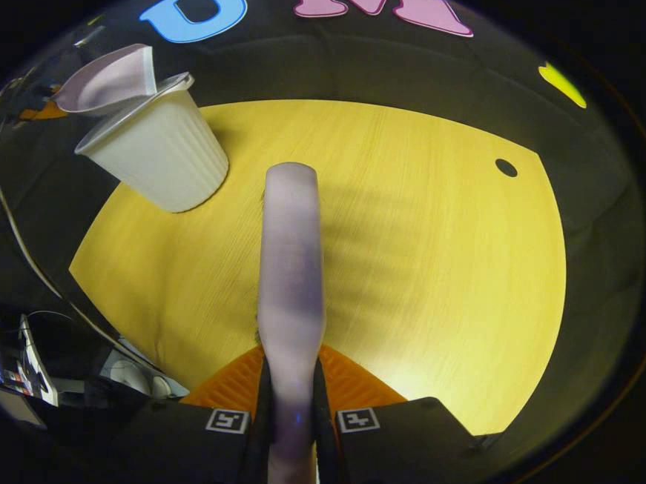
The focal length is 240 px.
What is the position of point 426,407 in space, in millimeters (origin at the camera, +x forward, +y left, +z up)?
(62, -42, -68)

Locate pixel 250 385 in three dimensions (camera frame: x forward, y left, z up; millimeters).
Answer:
(84, 30, -73)

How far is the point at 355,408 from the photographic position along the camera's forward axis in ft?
0.237

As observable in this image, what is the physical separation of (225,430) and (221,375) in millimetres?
46

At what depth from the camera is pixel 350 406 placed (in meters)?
0.073

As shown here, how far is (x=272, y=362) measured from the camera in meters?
0.098

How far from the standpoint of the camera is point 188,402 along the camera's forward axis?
0.208 ft

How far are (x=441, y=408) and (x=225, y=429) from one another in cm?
7.8

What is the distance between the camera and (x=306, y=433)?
0.261 feet

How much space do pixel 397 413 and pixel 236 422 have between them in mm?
56

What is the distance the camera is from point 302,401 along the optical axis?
89 mm

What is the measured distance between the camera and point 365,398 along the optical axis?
7.9 cm

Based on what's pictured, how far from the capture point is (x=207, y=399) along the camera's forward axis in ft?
0.222

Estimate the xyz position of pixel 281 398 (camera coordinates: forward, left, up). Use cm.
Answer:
(8.9, 1.7, -8.4)

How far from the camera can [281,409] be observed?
8.6 cm
